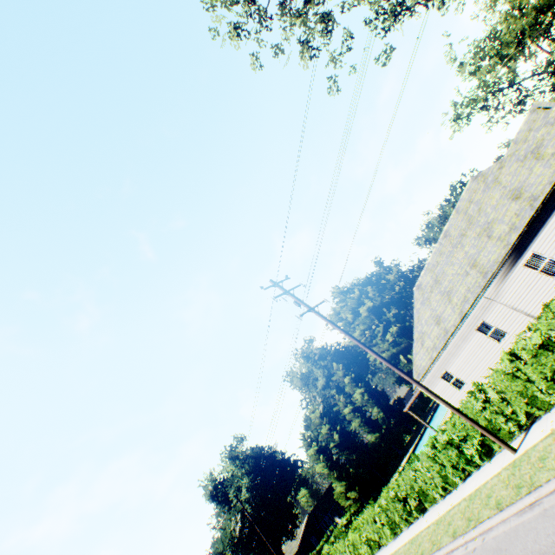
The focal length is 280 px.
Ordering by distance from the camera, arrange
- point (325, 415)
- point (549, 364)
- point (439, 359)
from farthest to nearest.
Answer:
point (325, 415)
point (439, 359)
point (549, 364)

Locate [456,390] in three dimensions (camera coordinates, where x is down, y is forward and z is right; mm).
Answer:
(8354, 20484, 13219)

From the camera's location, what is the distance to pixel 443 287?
21047mm

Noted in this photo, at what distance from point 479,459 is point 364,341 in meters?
42.0

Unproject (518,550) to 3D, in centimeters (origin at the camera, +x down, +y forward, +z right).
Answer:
(640, 652, 565)

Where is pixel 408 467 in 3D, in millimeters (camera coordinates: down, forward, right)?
(10128, 14766, 6991)

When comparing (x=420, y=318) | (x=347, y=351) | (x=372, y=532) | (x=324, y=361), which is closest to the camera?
(x=372, y=532)

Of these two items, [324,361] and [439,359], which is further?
[324,361]

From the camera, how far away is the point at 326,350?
67.9m

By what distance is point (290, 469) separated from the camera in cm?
6044

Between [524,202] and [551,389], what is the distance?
11.1 meters

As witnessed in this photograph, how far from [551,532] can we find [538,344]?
16.4ft

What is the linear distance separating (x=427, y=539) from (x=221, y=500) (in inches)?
1891

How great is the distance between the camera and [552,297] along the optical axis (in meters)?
15.1

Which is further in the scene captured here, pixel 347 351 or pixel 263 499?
pixel 347 351

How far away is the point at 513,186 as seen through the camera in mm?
16016

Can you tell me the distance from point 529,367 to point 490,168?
14839 millimetres

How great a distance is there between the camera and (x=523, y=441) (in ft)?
30.4

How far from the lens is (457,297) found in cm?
1925

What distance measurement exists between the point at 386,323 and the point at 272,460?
34.9 m

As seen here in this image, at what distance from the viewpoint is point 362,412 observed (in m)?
46.7

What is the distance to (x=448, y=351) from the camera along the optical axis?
20000 mm

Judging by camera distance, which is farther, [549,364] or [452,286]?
[452,286]
